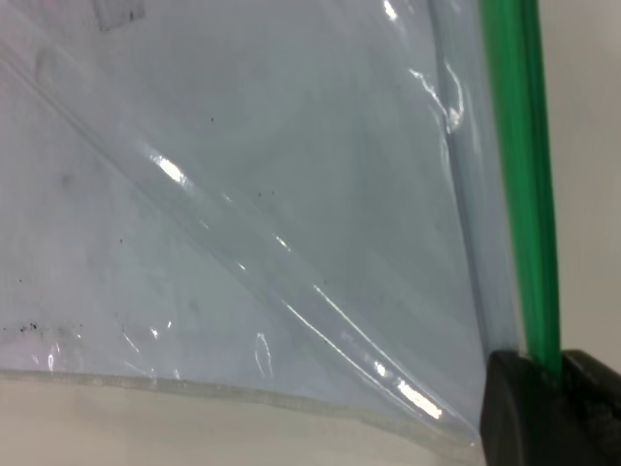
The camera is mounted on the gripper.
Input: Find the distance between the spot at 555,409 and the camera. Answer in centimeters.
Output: Roughly 10.1 centimeters.
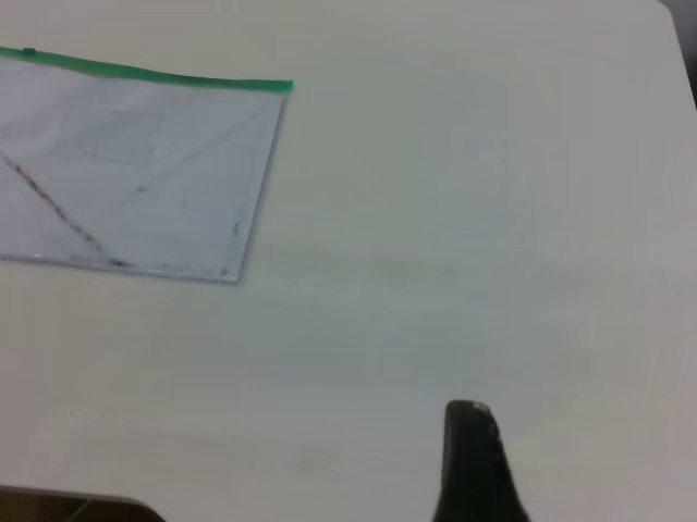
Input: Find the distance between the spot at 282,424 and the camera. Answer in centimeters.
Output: Roughly 48.0 centimeters.
